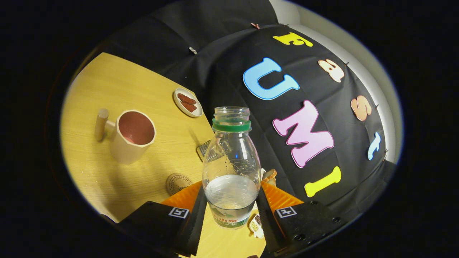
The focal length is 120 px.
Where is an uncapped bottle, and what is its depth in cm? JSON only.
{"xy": [231, 165], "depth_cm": 9.4}
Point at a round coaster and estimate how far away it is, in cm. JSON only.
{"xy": [178, 183], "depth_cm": 25.2}
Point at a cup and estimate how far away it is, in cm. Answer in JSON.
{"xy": [132, 137], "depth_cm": 18.9}
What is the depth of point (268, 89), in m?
0.64
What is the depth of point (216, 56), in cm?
77.9
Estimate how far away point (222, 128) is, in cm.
9.3
